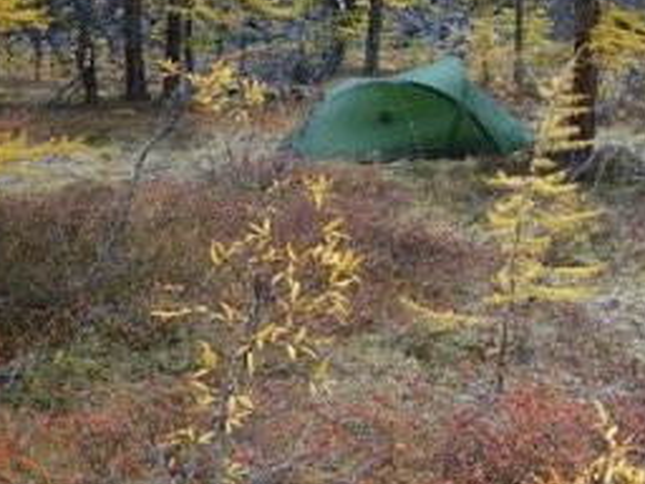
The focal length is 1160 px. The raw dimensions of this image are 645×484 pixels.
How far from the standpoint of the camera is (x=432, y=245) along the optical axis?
486 inches

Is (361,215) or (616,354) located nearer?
(616,354)

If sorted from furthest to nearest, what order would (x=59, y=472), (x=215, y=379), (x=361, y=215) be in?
(x=361, y=215) > (x=215, y=379) > (x=59, y=472)

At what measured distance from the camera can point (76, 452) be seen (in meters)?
7.30

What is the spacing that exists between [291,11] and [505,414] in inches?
879

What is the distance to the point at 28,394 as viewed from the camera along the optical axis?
8.24 metres

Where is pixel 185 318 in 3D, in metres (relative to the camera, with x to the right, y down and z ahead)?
(-1.09, 0.60, 9.70)

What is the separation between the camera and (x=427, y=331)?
9974 millimetres

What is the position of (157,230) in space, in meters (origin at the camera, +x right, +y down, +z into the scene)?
(-1.55, -0.13, 11.38)

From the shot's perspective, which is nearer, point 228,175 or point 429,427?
point 429,427

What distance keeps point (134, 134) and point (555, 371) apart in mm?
11563

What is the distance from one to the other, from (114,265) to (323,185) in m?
5.39

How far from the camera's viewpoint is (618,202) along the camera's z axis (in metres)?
15.1

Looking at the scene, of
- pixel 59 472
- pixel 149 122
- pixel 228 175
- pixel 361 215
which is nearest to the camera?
pixel 59 472

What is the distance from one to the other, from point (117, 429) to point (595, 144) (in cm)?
1127

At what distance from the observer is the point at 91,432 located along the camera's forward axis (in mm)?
7530

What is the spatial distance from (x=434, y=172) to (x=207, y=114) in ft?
21.3

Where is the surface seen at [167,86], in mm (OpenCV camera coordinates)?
(-3337, -3418, 25613)

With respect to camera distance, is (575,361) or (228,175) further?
(228,175)

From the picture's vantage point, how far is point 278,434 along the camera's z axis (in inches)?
294

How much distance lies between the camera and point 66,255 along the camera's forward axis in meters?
10.3

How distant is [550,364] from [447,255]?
3.04 metres

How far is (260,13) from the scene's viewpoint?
23363 mm
